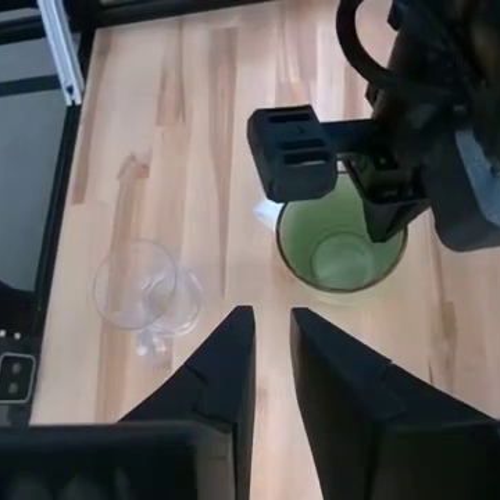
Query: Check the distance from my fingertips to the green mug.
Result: Estimated at 29.7 cm.
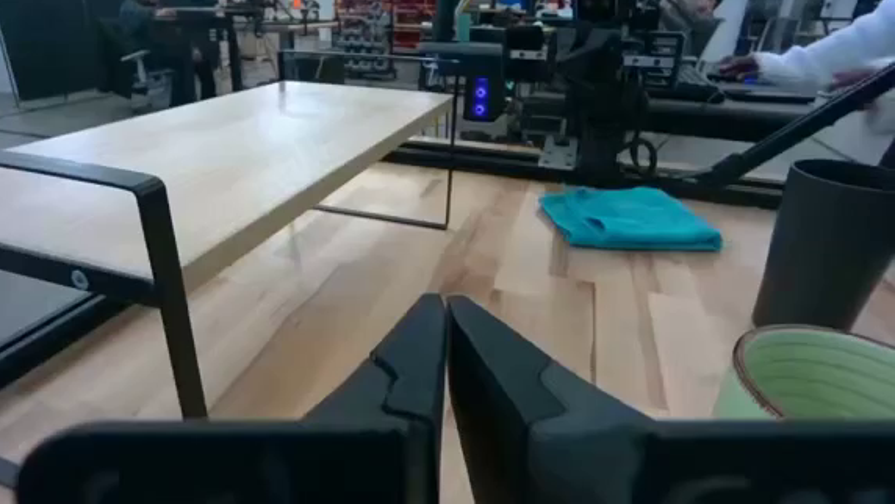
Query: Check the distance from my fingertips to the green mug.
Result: Estimated at 21.6 cm.
